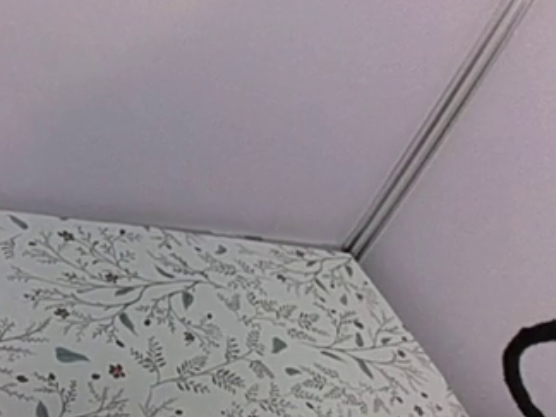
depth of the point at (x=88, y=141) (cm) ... 63.4
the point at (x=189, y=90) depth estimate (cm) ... 66.1
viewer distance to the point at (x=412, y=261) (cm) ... 94.1
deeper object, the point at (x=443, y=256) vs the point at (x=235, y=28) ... point at (x=443, y=256)
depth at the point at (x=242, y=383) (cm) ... 57.9
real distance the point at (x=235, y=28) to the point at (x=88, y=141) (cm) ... 21.1
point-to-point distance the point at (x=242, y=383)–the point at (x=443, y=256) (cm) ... 44.7
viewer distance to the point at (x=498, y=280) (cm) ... 82.0
